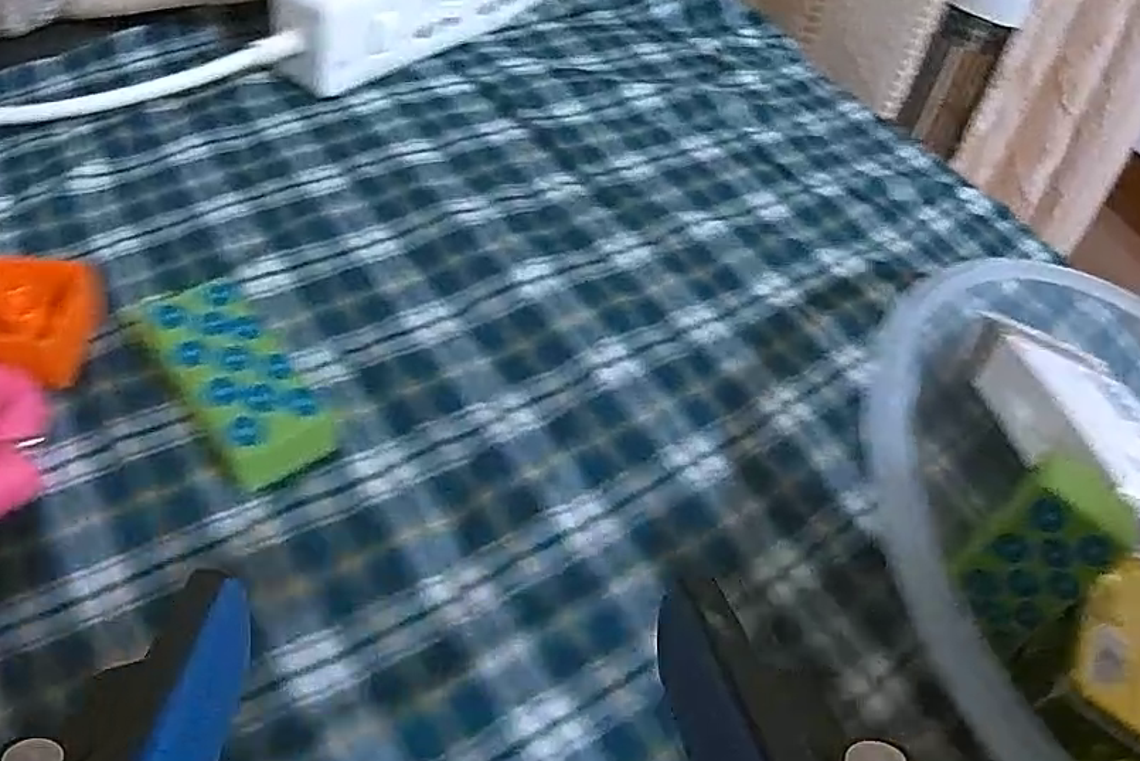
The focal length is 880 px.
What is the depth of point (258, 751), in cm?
16.6
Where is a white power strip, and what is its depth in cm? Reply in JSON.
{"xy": [370, 23], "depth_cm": 32.5}
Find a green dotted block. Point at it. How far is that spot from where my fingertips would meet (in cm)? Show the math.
Where the fingertips would meet: pixel (447, 589), depth ≈ 13.1 cm
Green dotted block: pixel (268, 425), depth ≈ 20.7 cm
Ahead = object depth - fingertip depth = 20.7 - 13.1 = 7.6 cm
Right of the fingertips ≈ -4.3 cm
Down from the fingertips ≈ -1.9 cm
Straight-line distance = sqrt(ahead^2 + right^2 + down^2) = sqrt(7.6^2 + (-4.3)^2 + (-1.9)^2) = 8.9 cm
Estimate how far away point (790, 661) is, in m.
0.192
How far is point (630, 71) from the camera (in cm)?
38.3
